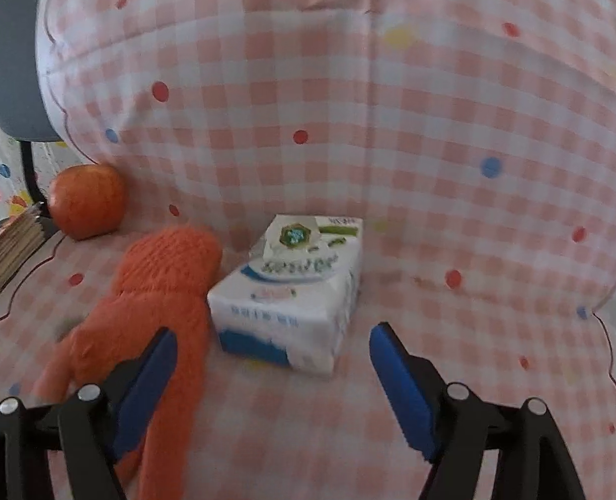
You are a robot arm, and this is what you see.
**Question:** camera to pixel 482,125 distance pls
I need it in mm.
**Answer:** The depth is 156 mm.

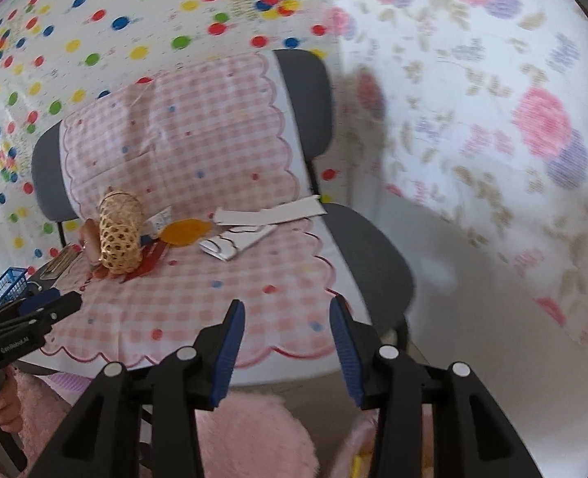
**Question:** camera to pixel 305,50 distance pls
I need it in mm.
**Answer:** The depth is 447 mm.

